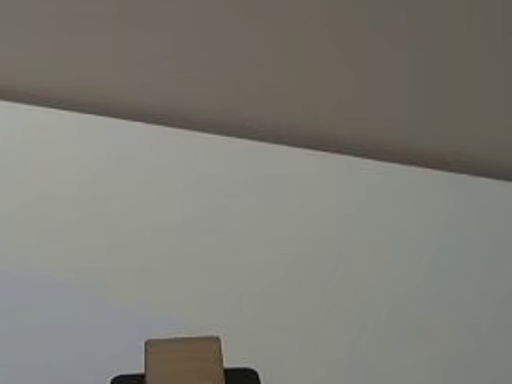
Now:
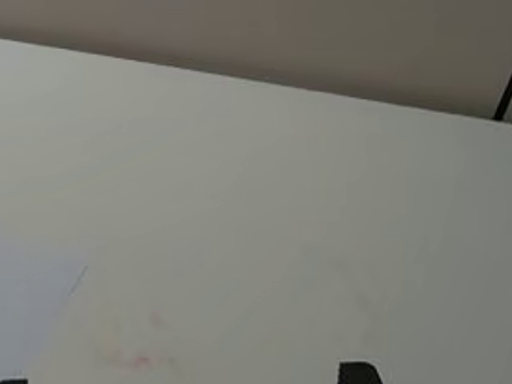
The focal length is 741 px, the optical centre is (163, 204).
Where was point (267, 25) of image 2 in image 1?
[350, 103]
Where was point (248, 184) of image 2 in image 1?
[338, 252]
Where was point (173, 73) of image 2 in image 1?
[263, 148]
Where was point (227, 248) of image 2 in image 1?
[321, 312]
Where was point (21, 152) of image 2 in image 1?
[131, 224]
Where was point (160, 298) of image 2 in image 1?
[262, 359]
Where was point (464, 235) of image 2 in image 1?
out of view
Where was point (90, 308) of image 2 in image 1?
hidden
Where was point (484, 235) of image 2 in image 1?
out of view
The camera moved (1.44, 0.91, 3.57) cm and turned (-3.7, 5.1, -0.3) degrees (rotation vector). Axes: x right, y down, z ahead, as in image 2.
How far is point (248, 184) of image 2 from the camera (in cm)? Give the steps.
Same point in image 1: (338, 252)
Lens distortion: small
With the camera's turn undone = (338, 252) rotated by (3.7, -5.1, 0.3) degrees = (269, 204)
Disparity in x = 269 - 248 = 21 px
Pixels from centre = 269 - 163 = 106 px
Depth = (focal length * move right - pixels from centre * move ahead) / disparity = (741 * 1.44 - 106 * 3.57) / 21 = (1067.04 - 378.42) / 21 = 688.62 / 21 = 32.8 cm
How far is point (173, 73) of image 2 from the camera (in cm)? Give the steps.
Same point in image 1: (263, 148)
Lens distortion: small
With the camera's turn undone = (263, 148) rotated by (3.7, -5.1, 0.3) degrees = (197, 101)
Disparity in y = 101 - 73 = 28 px
Pixels from centre = 101 - 204 = -103 px
Depth = (focal length * move down - pixels from centre * move ahead) / disparity = (741 * 0.91 - (-103) * 3.57) / 28 = (674.31 - (-367.71)) / 28 = 1042.02 / 28 = 37.2 cm
